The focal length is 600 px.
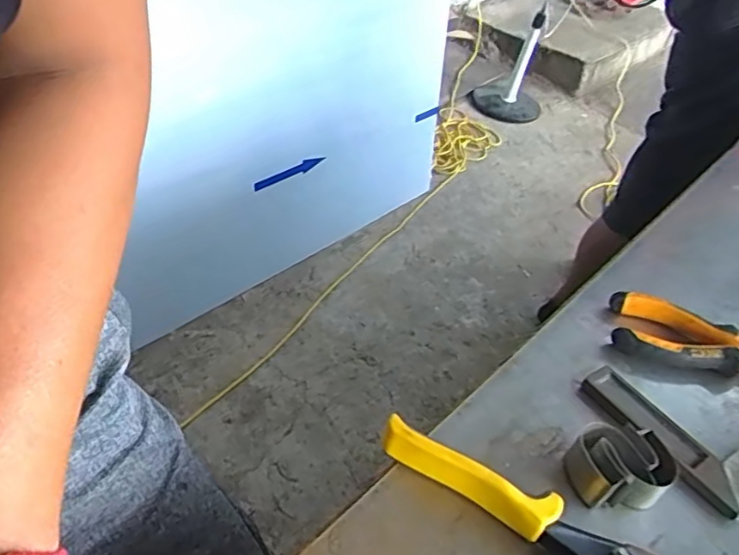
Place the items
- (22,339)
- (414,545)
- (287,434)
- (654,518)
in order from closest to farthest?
(22,339) < (414,545) < (654,518) < (287,434)

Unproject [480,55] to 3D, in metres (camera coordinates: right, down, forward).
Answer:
(0.494, -1.002, 2.683)

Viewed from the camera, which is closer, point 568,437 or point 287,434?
point 568,437

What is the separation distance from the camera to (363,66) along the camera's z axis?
5.589 feet

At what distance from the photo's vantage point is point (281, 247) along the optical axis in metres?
2.01

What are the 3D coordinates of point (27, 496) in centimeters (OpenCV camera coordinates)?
(-13.2, 8.4, 22.9)

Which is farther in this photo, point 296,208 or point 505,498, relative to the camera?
point 296,208

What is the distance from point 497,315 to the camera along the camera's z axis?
61.87 inches

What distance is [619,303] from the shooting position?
51.2 cm

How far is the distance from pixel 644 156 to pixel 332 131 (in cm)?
113.7

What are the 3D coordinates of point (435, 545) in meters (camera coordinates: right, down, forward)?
(0.035, 0.146, 0.349)

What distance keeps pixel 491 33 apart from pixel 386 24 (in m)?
1.07

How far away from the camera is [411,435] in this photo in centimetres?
36.5

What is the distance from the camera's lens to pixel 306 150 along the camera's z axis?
1971mm

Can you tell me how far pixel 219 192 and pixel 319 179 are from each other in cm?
34.5

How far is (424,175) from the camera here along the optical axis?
1.89 meters

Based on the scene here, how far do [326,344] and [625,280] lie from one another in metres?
0.96

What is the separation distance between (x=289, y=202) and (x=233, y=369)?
0.85 m

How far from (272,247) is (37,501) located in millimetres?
1802

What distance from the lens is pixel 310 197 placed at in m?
2.04

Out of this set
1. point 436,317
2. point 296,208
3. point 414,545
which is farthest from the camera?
point 296,208

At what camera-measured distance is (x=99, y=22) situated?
246 mm

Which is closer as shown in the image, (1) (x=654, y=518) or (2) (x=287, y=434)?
(1) (x=654, y=518)
